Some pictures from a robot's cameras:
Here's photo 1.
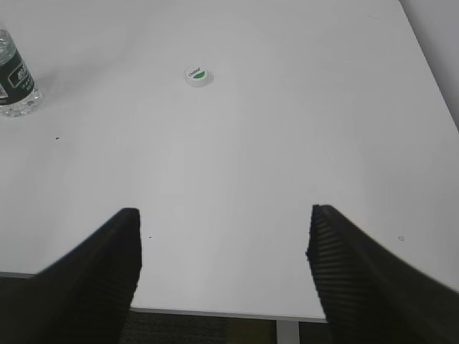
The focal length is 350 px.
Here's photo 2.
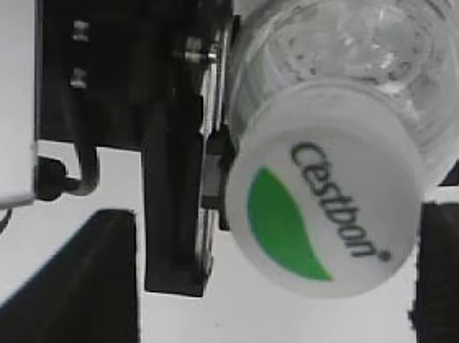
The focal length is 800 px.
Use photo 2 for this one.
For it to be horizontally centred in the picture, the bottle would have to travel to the left.
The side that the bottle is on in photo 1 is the left.
